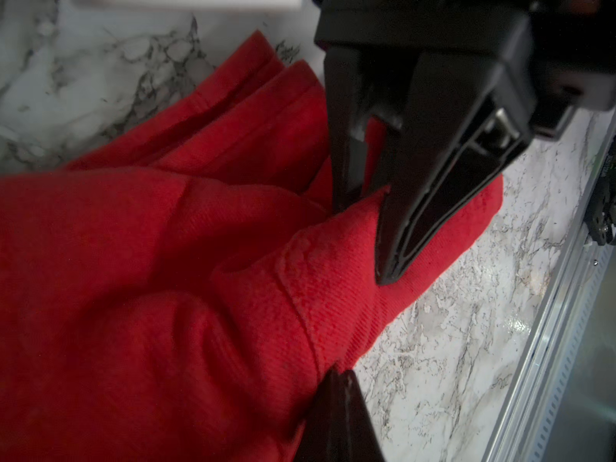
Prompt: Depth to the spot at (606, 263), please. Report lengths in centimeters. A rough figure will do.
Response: 38 cm

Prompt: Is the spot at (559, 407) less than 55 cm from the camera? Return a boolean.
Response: true

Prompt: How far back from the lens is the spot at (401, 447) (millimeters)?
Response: 208 mm

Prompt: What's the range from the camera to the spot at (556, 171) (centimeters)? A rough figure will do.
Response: 30 cm

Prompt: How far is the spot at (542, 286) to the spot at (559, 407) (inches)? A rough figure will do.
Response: 7 in

